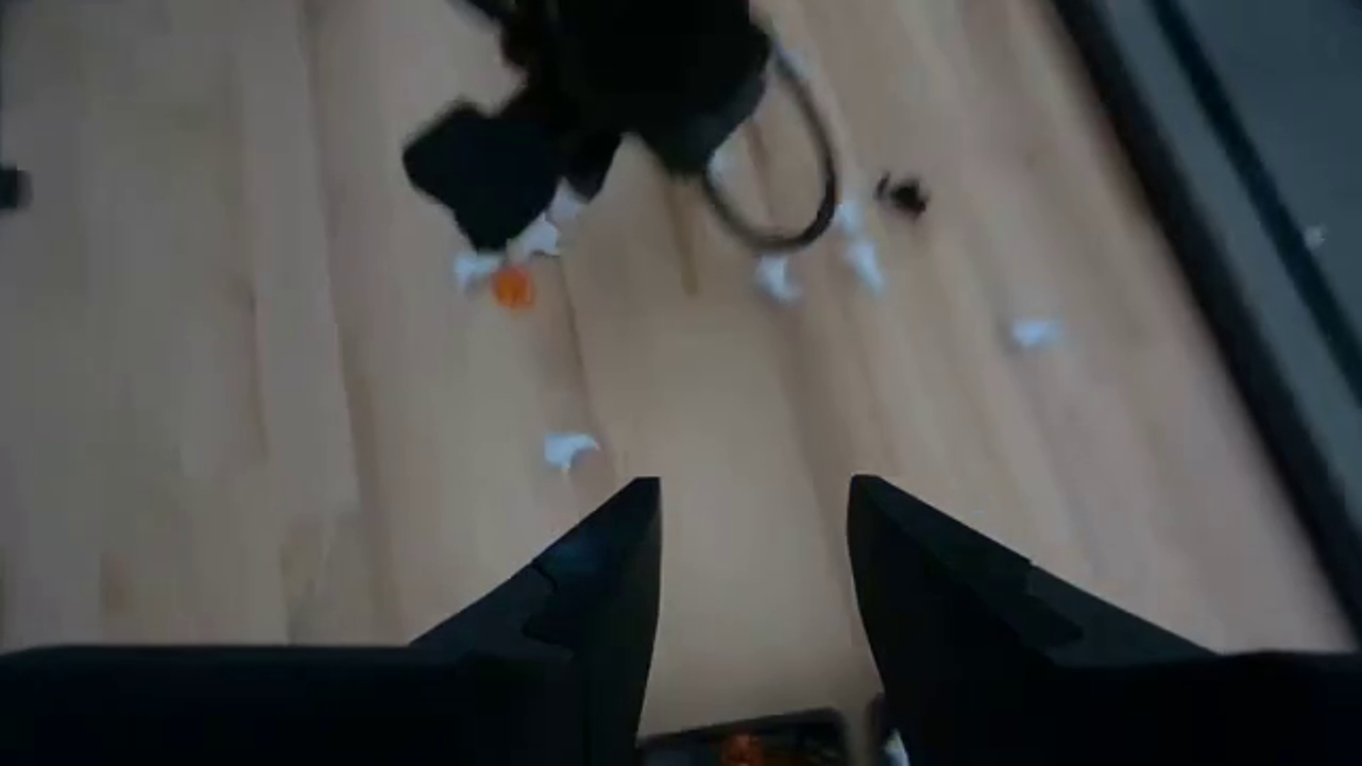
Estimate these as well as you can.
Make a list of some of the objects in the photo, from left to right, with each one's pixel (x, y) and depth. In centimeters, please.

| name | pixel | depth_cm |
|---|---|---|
| small black object | [13, 184] | 42.3 |
| orange object | [511, 286] | 42.3 |
| small black object | [909, 196] | 44.7 |

